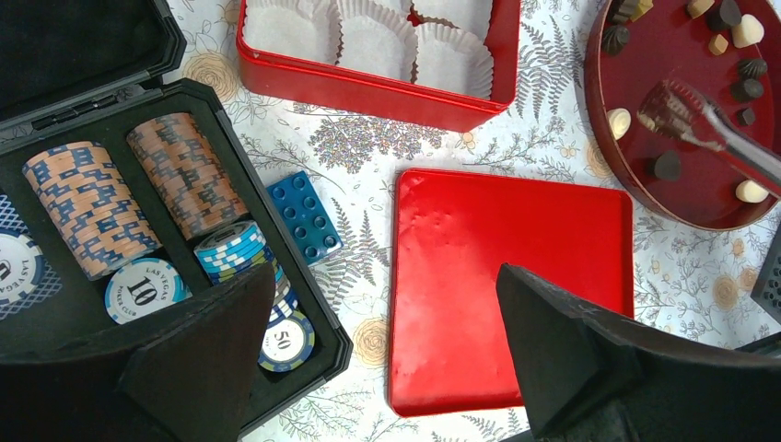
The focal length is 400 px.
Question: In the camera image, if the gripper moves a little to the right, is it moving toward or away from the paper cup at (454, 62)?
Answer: Toward

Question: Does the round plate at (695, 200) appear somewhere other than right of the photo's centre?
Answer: No

